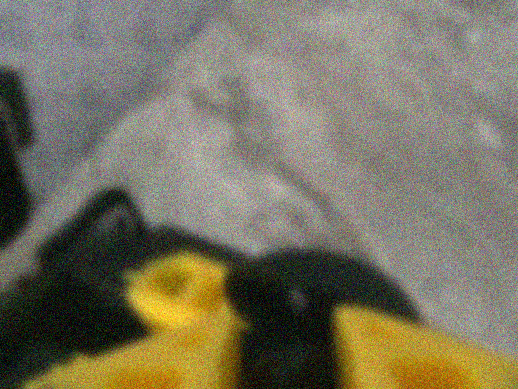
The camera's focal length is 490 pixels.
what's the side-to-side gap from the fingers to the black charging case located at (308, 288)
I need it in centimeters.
right: 0.5 centimetres
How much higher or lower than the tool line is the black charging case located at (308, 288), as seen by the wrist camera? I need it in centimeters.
up: 0.4 centimetres
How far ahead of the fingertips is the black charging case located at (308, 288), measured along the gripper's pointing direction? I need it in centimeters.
roughly 0.7 centimetres
